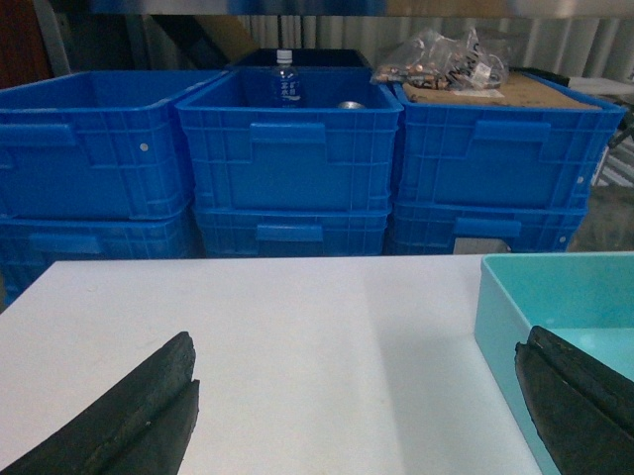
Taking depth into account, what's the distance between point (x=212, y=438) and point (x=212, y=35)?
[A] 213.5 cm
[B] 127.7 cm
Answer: B
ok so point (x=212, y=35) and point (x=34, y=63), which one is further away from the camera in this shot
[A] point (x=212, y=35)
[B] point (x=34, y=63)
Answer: A
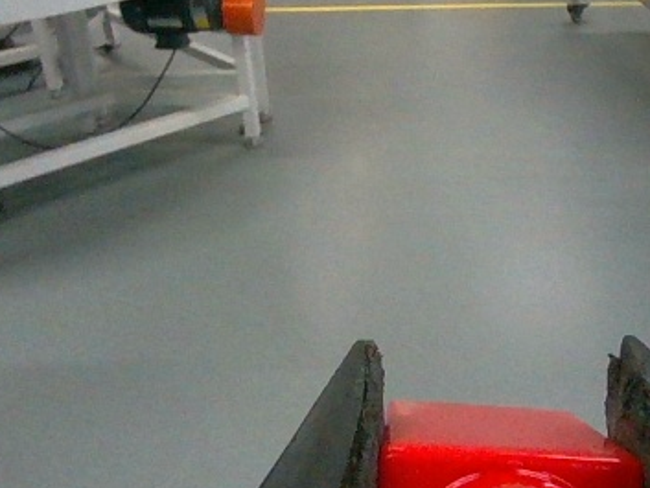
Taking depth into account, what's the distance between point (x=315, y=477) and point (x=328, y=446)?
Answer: 0.4 cm
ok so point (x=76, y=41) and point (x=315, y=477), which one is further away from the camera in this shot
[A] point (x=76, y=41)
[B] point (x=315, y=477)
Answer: A
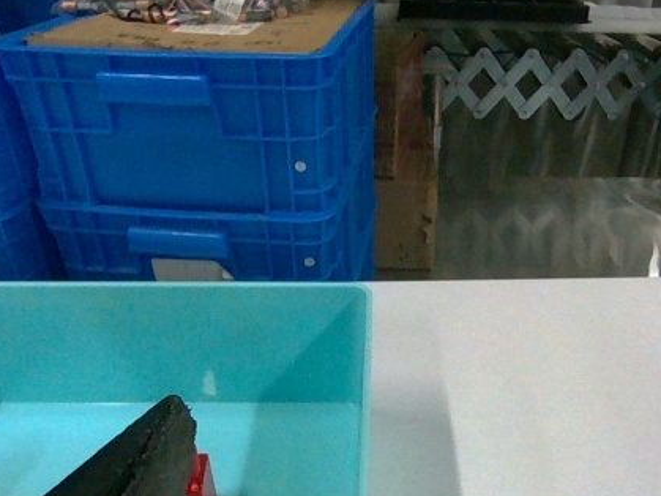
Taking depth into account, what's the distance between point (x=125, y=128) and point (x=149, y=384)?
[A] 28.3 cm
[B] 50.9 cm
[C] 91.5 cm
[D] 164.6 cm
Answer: A
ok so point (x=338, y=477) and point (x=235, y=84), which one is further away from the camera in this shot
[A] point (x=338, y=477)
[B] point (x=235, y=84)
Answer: B
